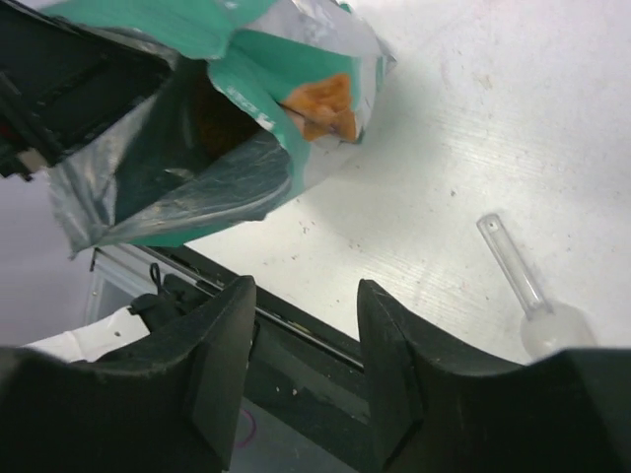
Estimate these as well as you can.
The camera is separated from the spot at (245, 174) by 0.226 metres.
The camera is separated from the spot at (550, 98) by 0.401 metres.
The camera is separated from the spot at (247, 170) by 0.227 metres.
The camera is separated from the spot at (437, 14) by 0.446 metres.
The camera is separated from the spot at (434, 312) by 0.470 metres.
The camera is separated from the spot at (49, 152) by 0.168 metres.
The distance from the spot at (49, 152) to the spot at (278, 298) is 0.428 metres.
